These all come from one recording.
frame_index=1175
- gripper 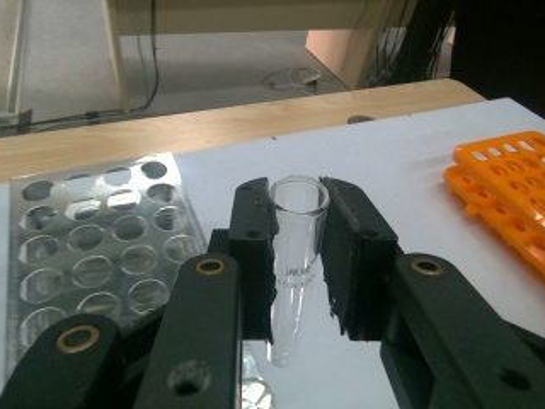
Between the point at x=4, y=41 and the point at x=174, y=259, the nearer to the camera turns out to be the point at x=174, y=259.
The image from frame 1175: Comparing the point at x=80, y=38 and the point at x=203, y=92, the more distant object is the point at x=80, y=38.
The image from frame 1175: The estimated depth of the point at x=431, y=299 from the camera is 0.065 m.
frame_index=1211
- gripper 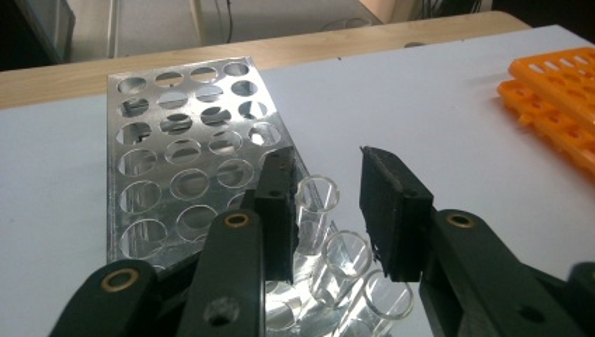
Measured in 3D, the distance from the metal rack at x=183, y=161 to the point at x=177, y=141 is 0.016 m.
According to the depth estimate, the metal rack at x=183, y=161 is 0.166 m from the camera.
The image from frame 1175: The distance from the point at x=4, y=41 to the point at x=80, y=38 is 0.374 m.
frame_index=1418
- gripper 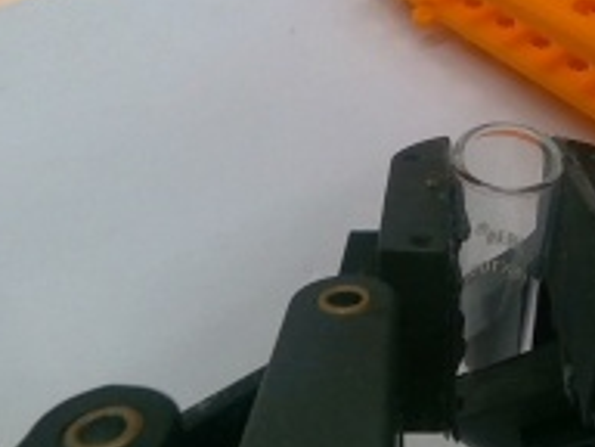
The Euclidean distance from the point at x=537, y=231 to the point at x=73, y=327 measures 0.189 m.
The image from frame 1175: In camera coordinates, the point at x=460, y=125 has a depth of 0.486 m.
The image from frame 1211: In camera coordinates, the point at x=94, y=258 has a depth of 0.202 m.
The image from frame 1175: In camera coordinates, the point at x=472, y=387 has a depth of 0.048 m.
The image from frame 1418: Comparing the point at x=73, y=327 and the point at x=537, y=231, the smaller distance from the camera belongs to the point at x=537, y=231.
